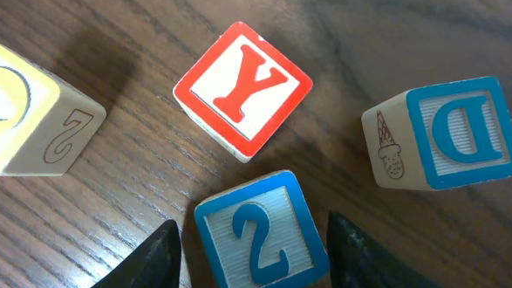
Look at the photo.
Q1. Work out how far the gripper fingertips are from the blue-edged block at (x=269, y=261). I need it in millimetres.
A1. 23

